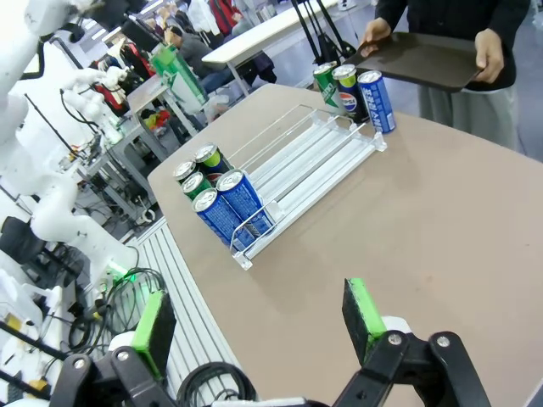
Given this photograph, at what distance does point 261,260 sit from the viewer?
1.824 ft

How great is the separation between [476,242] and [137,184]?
9.589 ft

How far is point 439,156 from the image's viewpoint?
51.9cm

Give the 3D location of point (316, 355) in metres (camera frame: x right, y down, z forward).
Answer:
(0.060, 0.198, 0.391)

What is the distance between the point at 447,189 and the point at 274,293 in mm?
341

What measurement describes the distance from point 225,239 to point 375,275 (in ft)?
0.86

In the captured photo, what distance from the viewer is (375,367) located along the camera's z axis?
81 millimetres

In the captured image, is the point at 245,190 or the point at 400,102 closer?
the point at 245,190

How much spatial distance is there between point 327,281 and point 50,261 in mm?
3643

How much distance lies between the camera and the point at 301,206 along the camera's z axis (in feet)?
1.93

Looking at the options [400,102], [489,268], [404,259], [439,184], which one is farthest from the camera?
[400,102]

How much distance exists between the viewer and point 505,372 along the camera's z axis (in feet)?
0.83

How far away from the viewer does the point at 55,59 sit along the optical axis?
2172mm

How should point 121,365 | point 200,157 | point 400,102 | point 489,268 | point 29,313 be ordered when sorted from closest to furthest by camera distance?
1. point 121,365
2. point 489,268
3. point 200,157
4. point 29,313
5. point 400,102

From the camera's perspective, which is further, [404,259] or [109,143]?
[109,143]

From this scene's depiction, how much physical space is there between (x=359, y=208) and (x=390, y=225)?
7.3cm

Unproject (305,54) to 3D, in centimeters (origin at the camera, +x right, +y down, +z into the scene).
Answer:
(41.4, -193.3, 345.6)

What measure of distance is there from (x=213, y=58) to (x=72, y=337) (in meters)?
2.03

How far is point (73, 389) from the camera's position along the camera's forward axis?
0.236ft

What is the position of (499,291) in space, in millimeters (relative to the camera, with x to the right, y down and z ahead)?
(300, 105, 320)

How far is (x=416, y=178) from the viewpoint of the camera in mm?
513

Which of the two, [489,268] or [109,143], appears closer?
[489,268]

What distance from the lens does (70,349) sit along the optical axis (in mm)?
827
